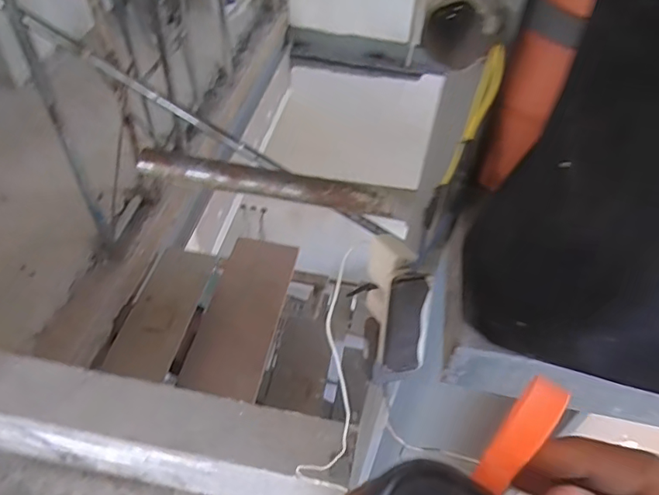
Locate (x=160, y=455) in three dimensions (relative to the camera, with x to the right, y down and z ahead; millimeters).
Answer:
(-428, 524, 1287)

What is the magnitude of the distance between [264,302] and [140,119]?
1033mm

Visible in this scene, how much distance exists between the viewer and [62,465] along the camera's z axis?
1.417 m

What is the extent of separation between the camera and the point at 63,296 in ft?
6.214

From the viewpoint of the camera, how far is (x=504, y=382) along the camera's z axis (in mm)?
358

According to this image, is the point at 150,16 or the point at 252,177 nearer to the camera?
the point at 252,177

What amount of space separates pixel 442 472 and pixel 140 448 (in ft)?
4.122

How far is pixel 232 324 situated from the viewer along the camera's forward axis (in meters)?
2.138

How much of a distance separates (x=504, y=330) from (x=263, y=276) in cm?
193.1

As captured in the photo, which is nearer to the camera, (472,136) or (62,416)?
(472,136)

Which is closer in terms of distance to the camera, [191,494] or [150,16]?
[191,494]

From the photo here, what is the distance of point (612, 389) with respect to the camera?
1.168 ft

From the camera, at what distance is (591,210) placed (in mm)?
254

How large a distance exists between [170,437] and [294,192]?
2.578 feet

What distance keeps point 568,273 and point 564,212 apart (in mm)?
34

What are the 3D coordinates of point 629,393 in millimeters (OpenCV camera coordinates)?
(209, 102, 355)

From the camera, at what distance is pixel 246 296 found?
85.25 inches

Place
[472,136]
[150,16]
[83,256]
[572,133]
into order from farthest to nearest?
[150,16], [83,256], [472,136], [572,133]

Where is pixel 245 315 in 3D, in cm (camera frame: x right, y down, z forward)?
(-35.7, 28.8, 216.1)

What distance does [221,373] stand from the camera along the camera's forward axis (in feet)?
6.816

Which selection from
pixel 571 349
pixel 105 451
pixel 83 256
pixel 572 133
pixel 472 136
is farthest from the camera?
pixel 83 256

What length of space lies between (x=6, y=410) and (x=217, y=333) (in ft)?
2.805

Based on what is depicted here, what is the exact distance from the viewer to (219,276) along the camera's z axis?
2148 millimetres
